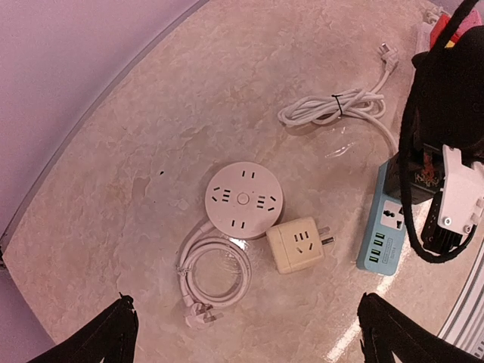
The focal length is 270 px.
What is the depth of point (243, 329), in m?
0.32
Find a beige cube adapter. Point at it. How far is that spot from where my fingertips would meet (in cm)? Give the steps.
Where the fingertips would meet: at (246, 314), depth ≈ 9.4 cm
Beige cube adapter: at (295, 241), depth ≈ 29.1 cm
Forward = object depth - fingertip depth = 29.1 - 9.4 = 19.7 cm
Right of the fingertips ≈ 5.7 cm
Down from the fingertips ≈ 1.6 cm
Total distance = √(forward² + right² + down²) = √(19.7² + 5.7² + 1.6²) = 20.6 cm
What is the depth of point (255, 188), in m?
0.34
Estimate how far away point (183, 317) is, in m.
0.33
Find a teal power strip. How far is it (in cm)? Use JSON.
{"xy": [379, 257], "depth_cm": 29.9}
